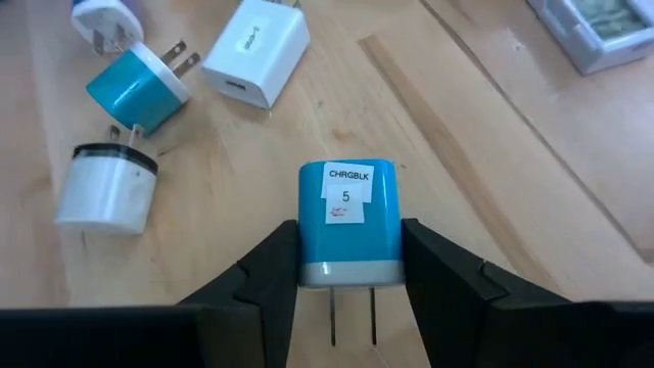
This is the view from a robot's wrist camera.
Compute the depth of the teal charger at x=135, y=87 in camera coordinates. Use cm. 15.5cm
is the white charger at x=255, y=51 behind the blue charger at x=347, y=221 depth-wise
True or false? true
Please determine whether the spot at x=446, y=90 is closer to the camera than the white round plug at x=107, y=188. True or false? false
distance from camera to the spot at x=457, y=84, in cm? 16.5cm
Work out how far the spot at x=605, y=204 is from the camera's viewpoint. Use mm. 136mm
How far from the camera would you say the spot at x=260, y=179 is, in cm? 16.2cm
